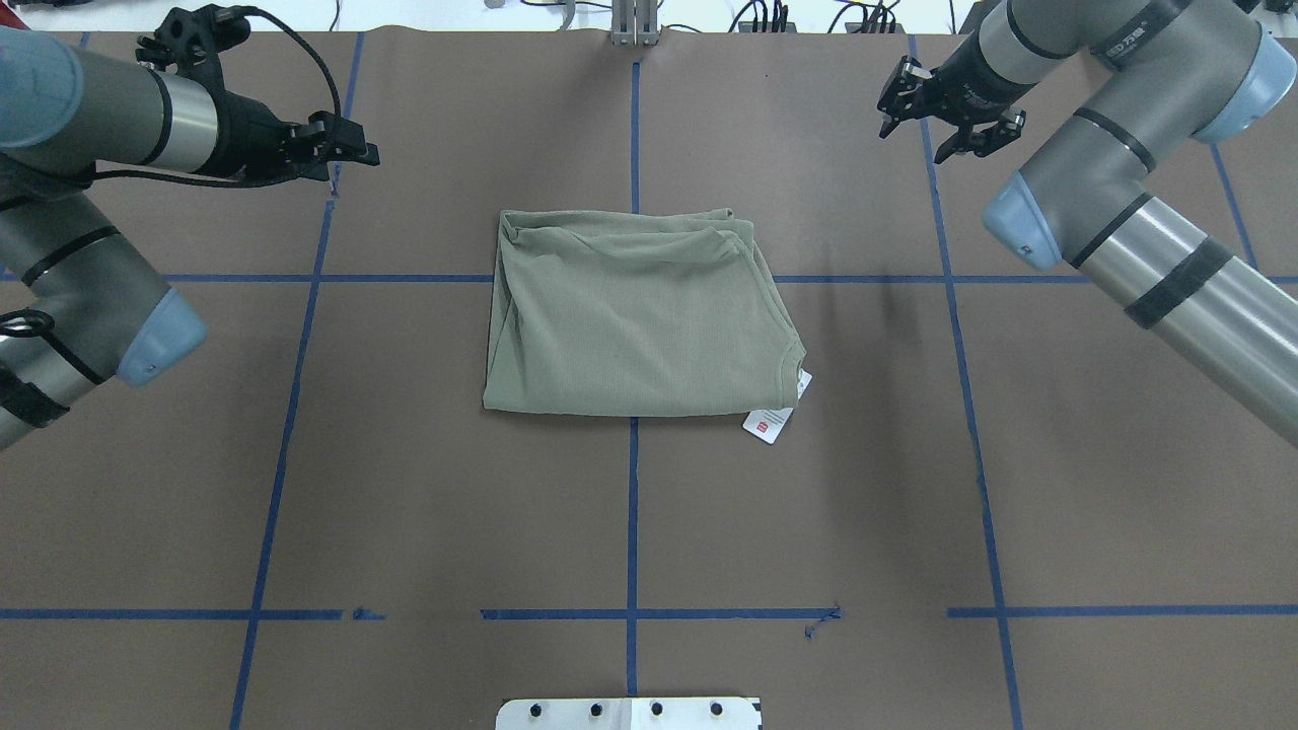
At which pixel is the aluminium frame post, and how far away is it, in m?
(634, 22), 0.991 m
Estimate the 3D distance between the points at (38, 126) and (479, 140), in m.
0.556
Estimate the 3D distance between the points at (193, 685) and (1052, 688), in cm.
88.6
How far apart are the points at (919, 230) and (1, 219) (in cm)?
92.3
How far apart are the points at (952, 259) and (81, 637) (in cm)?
107.8
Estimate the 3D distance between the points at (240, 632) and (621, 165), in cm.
70.8
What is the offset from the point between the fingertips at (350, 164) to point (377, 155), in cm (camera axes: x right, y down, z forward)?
3.9, -0.2, -2.7
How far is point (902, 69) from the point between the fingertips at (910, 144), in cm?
12.0
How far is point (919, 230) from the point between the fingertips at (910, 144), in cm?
16.2
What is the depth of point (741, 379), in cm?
82.0
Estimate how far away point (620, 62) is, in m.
1.022
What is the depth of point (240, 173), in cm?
61.3
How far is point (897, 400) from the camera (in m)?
0.848
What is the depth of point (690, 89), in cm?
101.1
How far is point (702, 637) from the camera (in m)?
0.748
